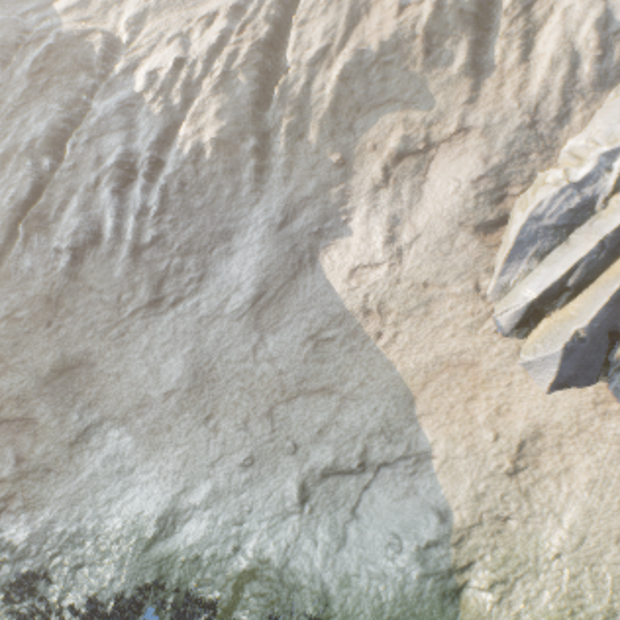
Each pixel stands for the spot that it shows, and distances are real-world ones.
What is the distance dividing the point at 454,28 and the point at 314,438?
19.2 metres

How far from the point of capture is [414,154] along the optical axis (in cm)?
2497

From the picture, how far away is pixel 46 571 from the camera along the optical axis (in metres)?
14.7

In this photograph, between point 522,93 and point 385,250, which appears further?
point 522,93

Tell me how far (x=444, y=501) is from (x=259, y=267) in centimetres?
1165

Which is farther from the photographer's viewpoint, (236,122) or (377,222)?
(236,122)

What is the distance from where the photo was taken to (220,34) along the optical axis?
35.4 m

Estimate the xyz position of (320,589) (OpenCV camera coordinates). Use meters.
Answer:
(0.21, 6.08, 13.26)

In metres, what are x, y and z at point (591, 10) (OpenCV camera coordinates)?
(9.28, -10.05, 25.40)

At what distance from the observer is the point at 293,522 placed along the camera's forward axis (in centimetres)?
1500

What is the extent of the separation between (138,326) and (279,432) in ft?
26.1

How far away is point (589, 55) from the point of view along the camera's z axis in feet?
79.5

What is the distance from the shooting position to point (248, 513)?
613 inches

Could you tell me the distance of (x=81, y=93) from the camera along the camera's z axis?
35668 millimetres

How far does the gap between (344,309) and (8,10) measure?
142 feet

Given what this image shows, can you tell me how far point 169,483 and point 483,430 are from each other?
8337 mm

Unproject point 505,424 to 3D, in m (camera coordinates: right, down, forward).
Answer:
(4.46, 2.82, 15.80)

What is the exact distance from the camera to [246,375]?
1985cm

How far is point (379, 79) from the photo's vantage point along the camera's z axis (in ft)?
92.5

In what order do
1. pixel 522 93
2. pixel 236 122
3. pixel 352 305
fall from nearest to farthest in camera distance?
pixel 352 305
pixel 522 93
pixel 236 122

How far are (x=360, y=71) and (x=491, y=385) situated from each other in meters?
16.9

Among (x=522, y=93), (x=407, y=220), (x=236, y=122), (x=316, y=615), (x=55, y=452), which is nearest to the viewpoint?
(x=316, y=615)

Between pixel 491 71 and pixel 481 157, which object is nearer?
pixel 481 157
